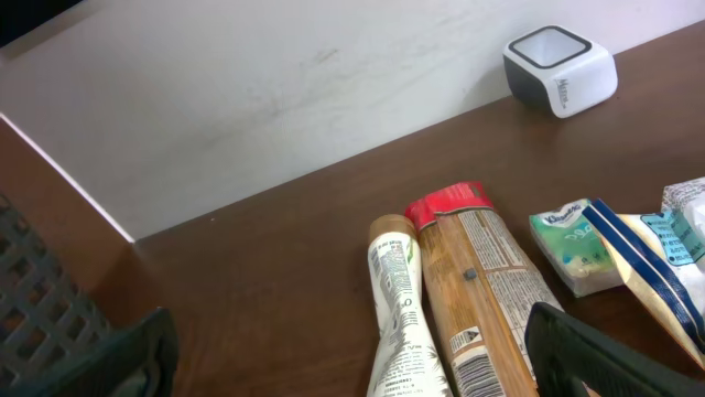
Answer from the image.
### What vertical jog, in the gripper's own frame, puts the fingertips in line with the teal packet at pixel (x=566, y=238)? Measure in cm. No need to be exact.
Down by 7 cm.

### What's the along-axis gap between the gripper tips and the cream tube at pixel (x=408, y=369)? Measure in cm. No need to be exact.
8 cm.

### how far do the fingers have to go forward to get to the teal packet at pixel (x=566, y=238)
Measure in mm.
159 mm.

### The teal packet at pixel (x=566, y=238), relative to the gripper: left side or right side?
Right.

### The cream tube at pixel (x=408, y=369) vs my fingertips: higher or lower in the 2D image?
Lower.

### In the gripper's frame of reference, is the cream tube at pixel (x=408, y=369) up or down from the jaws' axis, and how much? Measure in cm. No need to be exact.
Down by 12 cm.

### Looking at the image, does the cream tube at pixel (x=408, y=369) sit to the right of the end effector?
Yes.

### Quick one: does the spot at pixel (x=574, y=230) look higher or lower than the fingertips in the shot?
Higher.

